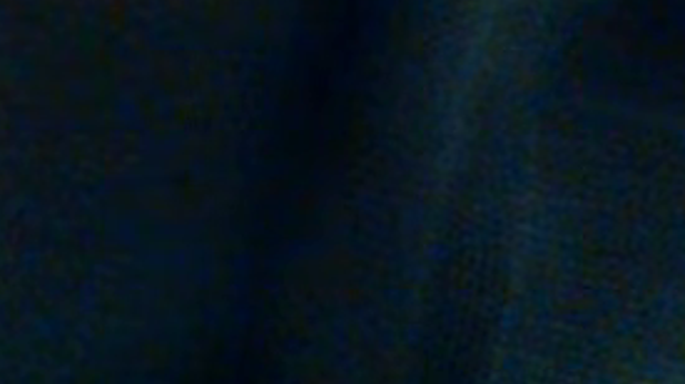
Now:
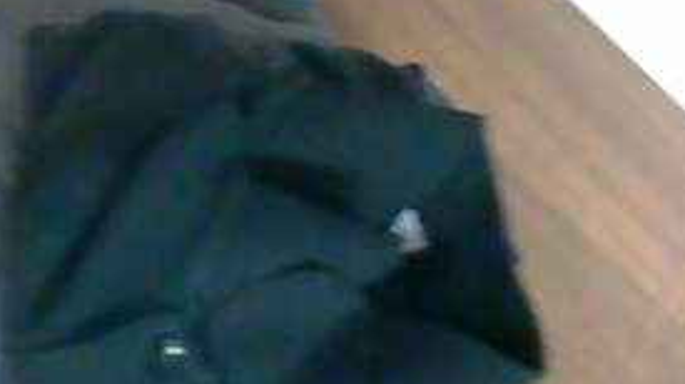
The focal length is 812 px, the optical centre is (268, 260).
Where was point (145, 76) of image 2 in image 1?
out of view
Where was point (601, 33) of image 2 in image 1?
out of view
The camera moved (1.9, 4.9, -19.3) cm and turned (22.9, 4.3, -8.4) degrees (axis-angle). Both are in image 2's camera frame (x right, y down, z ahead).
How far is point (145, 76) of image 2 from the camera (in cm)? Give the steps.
Match in image 1: out of view, so can't triangulate
Estimated depth ≈ 30.9 cm
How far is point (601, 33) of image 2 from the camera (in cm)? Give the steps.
Match in image 1: out of view, so can't triangulate
Estimated depth ≈ 57.9 cm
